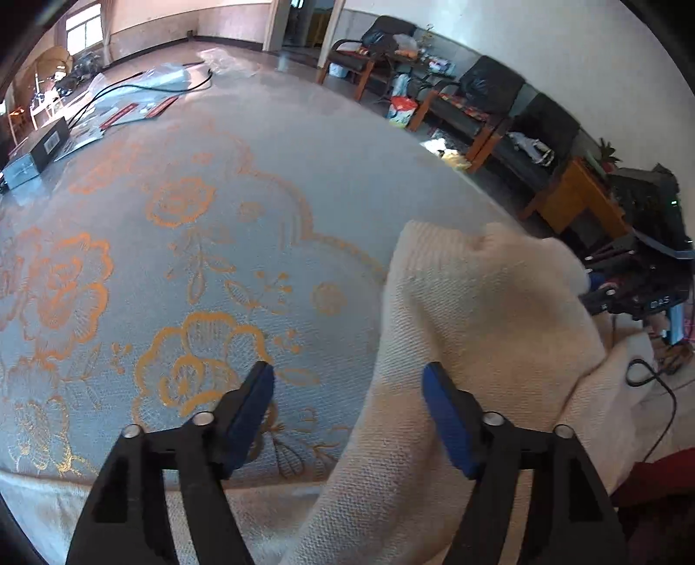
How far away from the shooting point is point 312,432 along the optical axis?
0.143 m

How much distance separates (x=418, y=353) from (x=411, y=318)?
0.077ft

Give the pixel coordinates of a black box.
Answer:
[39,152]

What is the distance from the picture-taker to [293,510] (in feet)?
0.325

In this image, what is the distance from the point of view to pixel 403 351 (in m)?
0.138

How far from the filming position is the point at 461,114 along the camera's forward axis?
1.756 m

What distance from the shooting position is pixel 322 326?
0.586 feet

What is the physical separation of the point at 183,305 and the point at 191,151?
0.642ft

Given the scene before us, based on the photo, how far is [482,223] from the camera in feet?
0.940

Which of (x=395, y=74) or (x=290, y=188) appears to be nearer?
(x=290, y=188)

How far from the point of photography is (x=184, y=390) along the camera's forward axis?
0.443 feet

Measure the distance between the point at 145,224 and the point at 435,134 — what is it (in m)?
2.683

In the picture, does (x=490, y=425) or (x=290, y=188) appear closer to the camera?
(x=490, y=425)

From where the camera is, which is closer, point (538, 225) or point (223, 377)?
point (223, 377)

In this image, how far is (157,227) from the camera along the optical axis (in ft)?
0.597

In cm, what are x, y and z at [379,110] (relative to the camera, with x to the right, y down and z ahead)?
(32.7, -190.4, 227.8)

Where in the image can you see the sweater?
(478, 330)

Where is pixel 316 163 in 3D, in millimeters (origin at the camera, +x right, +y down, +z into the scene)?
(-34, -142, 264)

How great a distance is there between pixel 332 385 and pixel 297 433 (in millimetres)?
37
